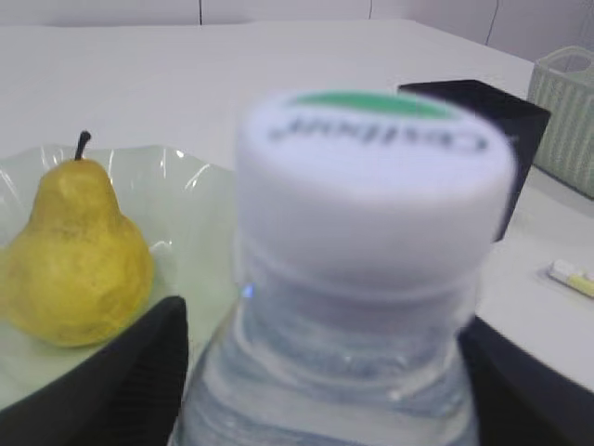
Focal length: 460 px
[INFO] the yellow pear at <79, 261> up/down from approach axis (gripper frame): 2.6 cm down
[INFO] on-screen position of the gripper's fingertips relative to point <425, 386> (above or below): above
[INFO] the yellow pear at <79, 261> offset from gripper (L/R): 10.3 cm left
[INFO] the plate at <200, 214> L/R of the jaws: left
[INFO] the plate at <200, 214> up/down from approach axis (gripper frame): 3.9 cm down
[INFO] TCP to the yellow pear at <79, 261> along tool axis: 8.8 cm
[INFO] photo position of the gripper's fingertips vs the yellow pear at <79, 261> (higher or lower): lower
